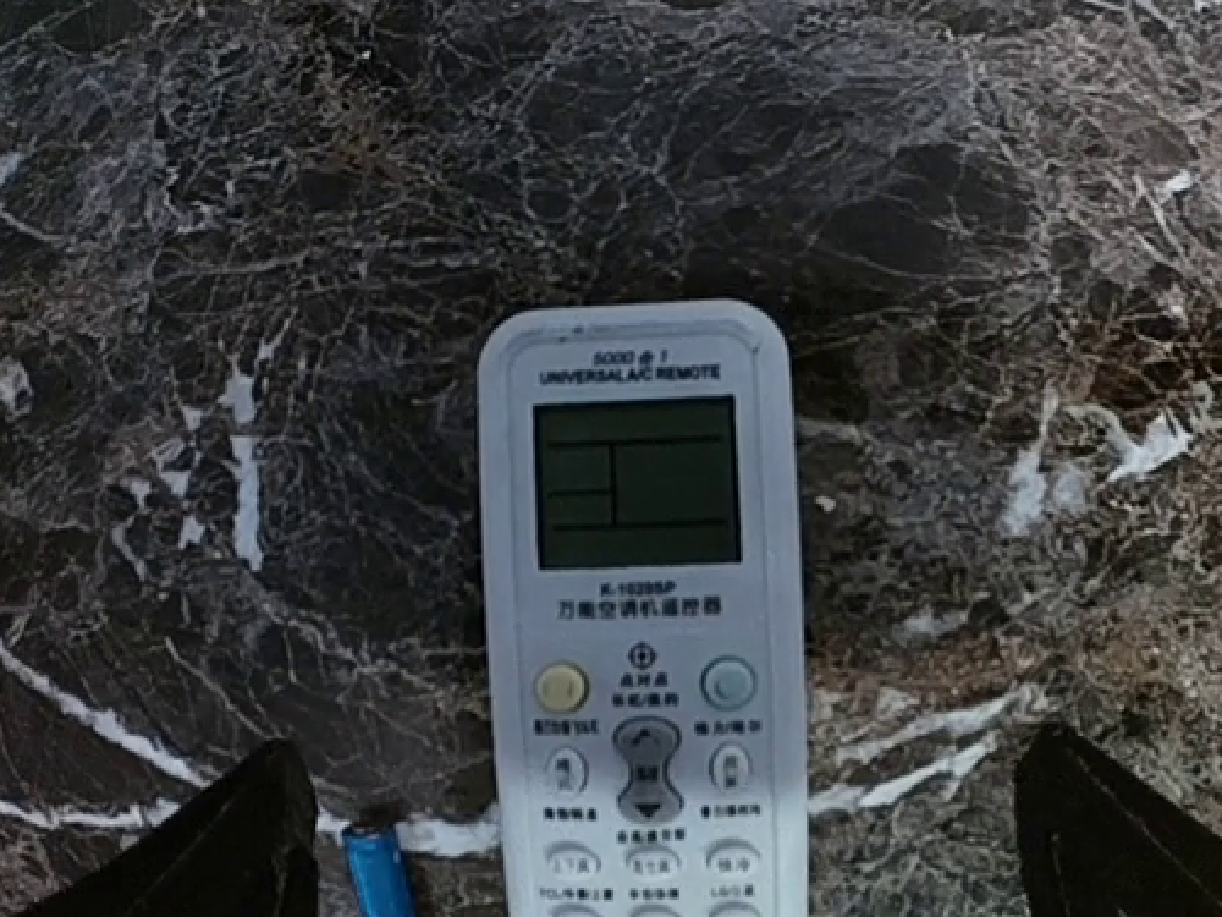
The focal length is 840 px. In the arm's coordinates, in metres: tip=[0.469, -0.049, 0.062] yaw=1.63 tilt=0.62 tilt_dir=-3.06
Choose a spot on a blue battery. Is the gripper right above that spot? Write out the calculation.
Blue battery: pixel (372, 852)
Spot straight below the gripper: (671, 740)
Gap right in the picture: about -0.056 m
Gap up in the picture: about -0.030 m
Picture right, in the arm's axes = (cos(yaw), sin(yaw)) = (cos(1.63), sin(1.63)) = (-0.059, 0.998)
Picture up, in the arm's axes = (-sin(yaw), cos(yaw)) = (-0.998, -0.059)
Move = gap right * picture right + gap up * picture up = -0.056 * (-0.059, 0.998) + (-0.030) * (-0.998, -0.059) = (0.033, -0.054) m
Goal = tip + move = (0.469, -0.049) + (0.033, -0.054) = (0.502, -0.103) m
Distance to move = sqrt(0.033^2 + (-0.054)^2) = 0.063 m
Lined up (within 0.02 m)? 0.063 >= 0.02, so no
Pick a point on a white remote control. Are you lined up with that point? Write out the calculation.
White remote control: pixel (639, 502)
Spot straight below the gripper: (671, 740)
Gap right in the picture: about -0.004 m
Gap up in the picture: about 0.036 m
Picture right, in the arm's axes = (cos(yaw), sin(yaw)) = (cos(1.63), sin(1.63)) = (-0.059, 0.998)
Picture up, in the arm's axes = (-sin(yaw), cos(yaw)) = (-0.998, -0.059)
Move = gap right * picture right + gap up * picture up = -0.004 * (-0.059, 0.998) + 0.036 * (-0.998, -0.059) = (-0.036, -0.006) m
Goal = tip + move = (0.469, -0.049) + (-0.036, -0.006) = (0.433, -0.055) m
Distance to move = sqrt((-0.036)^2 + (-0.006)^2) = 0.036 m
Lined up (within 0.02 m)? 0.036 >= 0.02, so no
